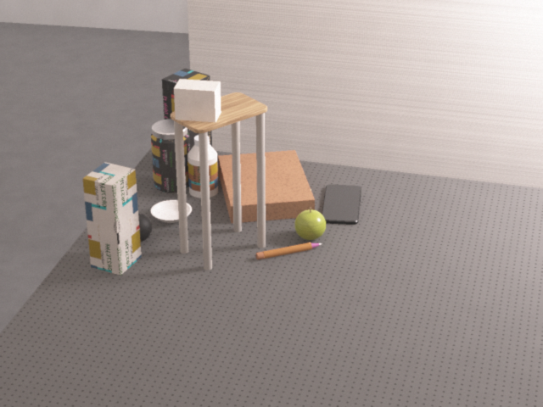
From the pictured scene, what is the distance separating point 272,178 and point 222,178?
0.345ft

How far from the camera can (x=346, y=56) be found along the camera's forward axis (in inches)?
106.39

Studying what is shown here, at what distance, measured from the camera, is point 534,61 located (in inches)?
101.98

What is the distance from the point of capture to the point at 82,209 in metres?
3.718

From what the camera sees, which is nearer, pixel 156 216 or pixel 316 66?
pixel 156 216

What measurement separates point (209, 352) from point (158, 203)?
49.5 centimetres

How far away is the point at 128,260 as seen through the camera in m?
2.132

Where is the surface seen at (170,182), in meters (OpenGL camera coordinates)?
(-0.206, 0.043, -2.378)

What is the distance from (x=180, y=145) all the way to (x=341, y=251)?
372mm

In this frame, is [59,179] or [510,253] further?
[59,179]

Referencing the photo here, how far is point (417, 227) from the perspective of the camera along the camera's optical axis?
2.265m

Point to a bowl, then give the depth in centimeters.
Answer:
(168,211), 231.9 centimeters

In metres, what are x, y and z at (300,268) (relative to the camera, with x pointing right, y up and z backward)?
(0.054, -0.120, -2.136)

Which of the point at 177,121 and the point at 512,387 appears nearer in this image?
the point at 512,387

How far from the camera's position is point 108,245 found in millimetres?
2098

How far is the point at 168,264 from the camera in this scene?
2152mm

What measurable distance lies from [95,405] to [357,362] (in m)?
0.426

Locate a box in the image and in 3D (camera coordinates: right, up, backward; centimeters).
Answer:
[280,186], at (1.8, 3.5, -233.6)

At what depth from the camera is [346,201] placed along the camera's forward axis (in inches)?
92.26
